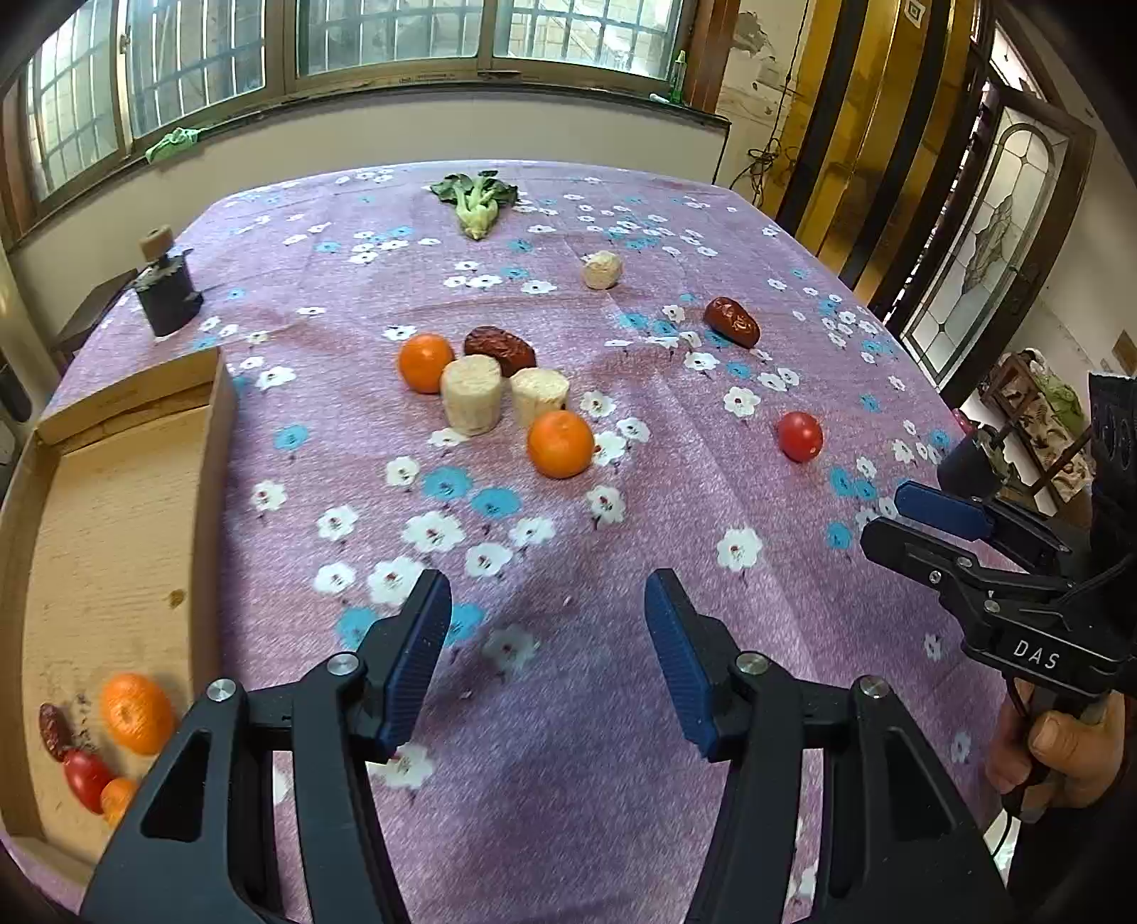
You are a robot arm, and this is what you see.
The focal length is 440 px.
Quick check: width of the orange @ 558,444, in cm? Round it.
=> ~3 cm.
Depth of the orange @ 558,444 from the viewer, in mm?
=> ~210 mm.
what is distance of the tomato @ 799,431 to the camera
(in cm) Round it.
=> ~24 cm.
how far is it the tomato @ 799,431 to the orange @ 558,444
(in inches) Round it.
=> ~6 in.
